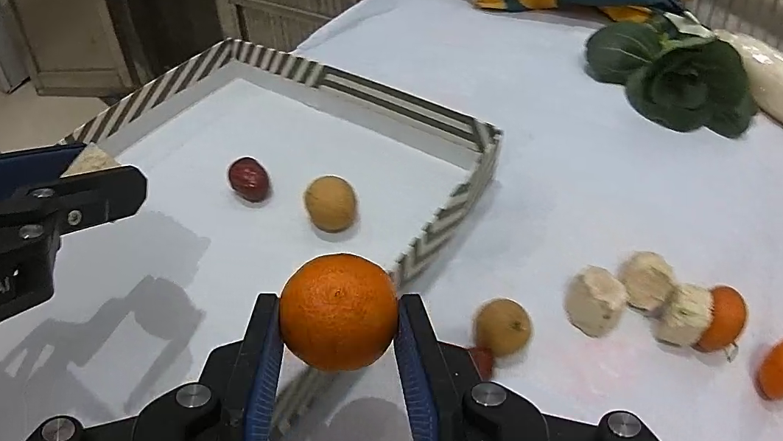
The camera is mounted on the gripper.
Prompt: Does the red date near (246, 174) come before or after the image centre in a right-to-left scan?
Response: after

Prompt: If the two objects were actually the same size, which would look bigger in the image, the orange near (336, 314) or the red date near (246, 174)?
Response: the orange

Prompt: Which is safer from a crop that removes the top part of the photo, the orange near (336, 314) or the red date near (246, 174)?
Response: the orange

Prompt: Should the camera swing left or right to bring the red date near (246, 174) toward the centre of the view?
Response: left

